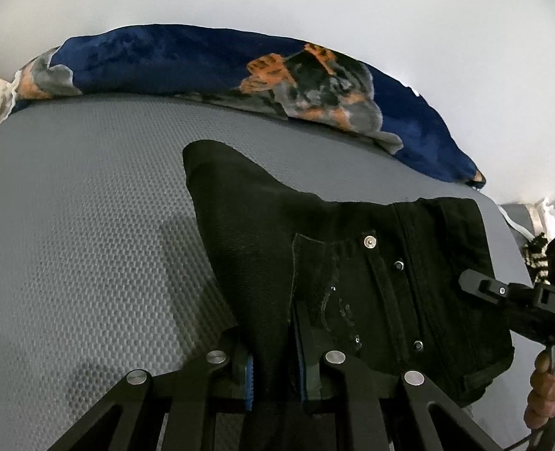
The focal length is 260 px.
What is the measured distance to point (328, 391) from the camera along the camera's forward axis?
0.201ft

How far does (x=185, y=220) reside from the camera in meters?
0.219

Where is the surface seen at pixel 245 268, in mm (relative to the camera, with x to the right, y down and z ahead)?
(-14, 19, 115)

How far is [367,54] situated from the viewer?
36.3 centimetres

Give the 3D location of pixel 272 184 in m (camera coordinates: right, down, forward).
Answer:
(-0.003, -0.025, 0.156)

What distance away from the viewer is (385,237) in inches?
6.87

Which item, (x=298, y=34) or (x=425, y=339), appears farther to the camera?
(x=298, y=34)

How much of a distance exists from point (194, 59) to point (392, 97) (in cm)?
30.2

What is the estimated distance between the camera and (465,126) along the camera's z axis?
1.532 feet

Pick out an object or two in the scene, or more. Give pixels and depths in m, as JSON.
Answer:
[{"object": "grey textured mattress", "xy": [75, 223], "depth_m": 0.178}]

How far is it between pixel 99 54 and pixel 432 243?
0.444 metres

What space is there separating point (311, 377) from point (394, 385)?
0.026 metres

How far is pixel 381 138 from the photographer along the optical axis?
388 millimetres

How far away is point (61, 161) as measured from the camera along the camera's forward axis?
207mm

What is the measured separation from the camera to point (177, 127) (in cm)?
29.0

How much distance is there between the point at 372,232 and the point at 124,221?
0.202m

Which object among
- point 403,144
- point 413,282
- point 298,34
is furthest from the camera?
point 403,144

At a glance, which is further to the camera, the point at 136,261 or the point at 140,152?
the point at 140,152
